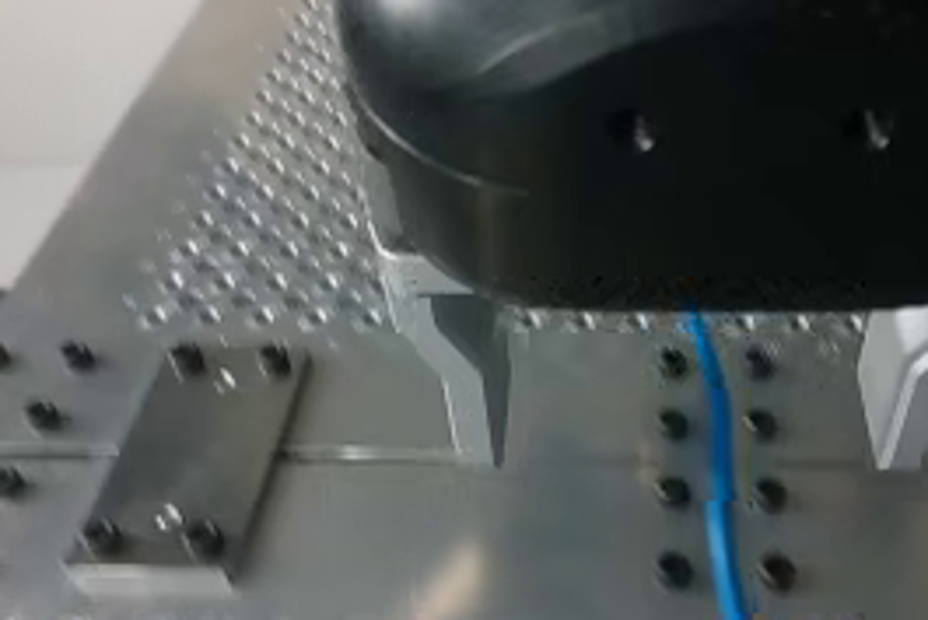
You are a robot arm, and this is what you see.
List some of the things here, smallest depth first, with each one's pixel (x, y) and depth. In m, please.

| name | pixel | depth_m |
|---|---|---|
| black bolt | [779, 572] | 0.313 |
| black bolt | [103, 537] | 0.313 |
| black bolt | [204, 537] | 0.314 |
| black bolt | [674, 569] | 0.315 |
| black bolt | [768, 495] | 0.333 |
| black bolt | [674, 492] | 0.335 |
| black bolt | [761, 425] | 0.355 |
| black bolt | [43, 415] | 0.357 |
| black bolt | [187, 359] | 0.368 |
| black bolt | [274, 359] | 0.370 |
| black bolt | [674, 366] | 0.374 |
| black bolt | [75, 355] | 0.376 |

